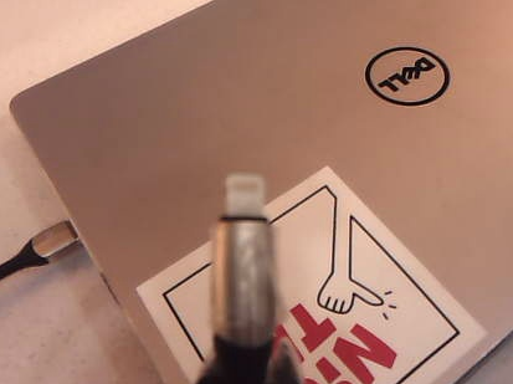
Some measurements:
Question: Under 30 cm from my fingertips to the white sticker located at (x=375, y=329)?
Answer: Yes.

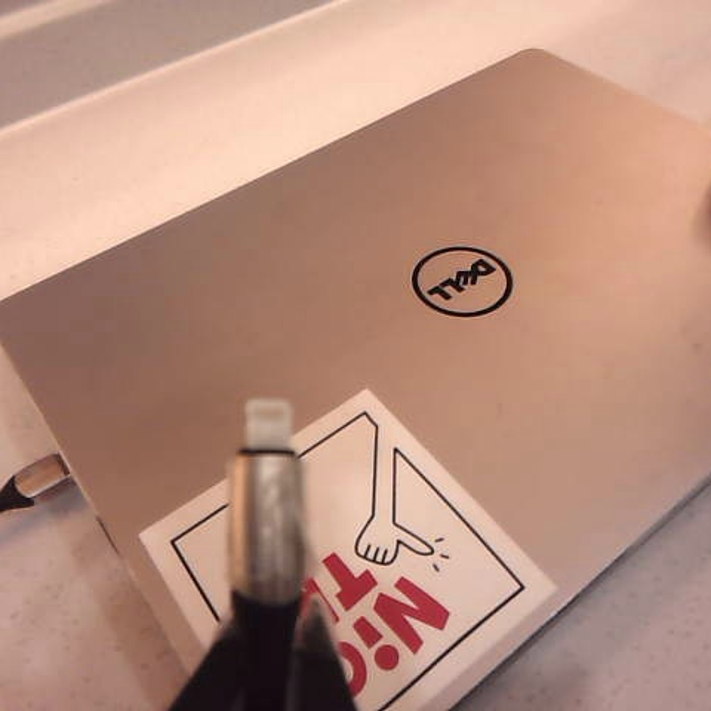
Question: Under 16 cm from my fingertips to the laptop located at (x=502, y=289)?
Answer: No.

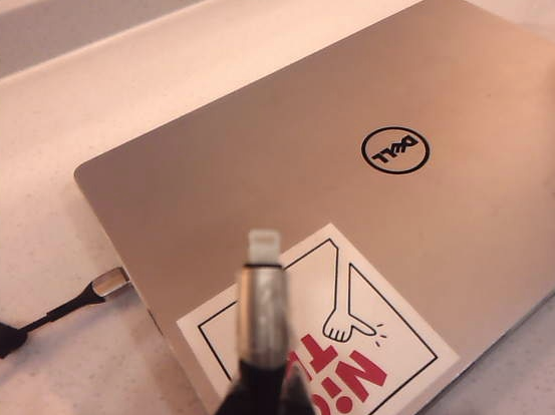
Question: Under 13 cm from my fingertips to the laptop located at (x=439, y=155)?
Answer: No.

